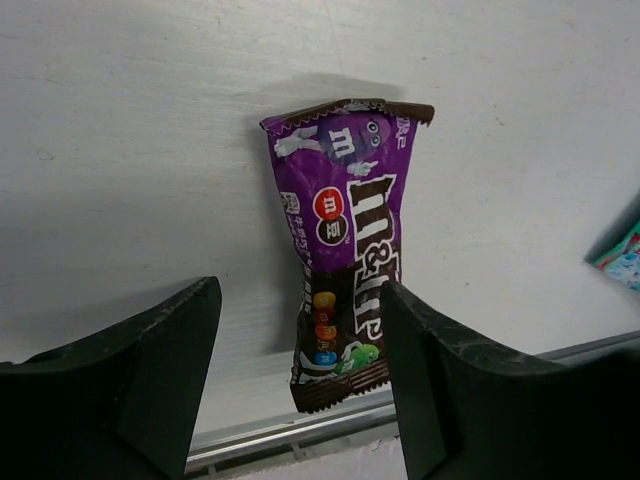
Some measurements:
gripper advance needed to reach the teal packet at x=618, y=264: 66 millimetres
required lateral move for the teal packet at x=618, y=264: Right
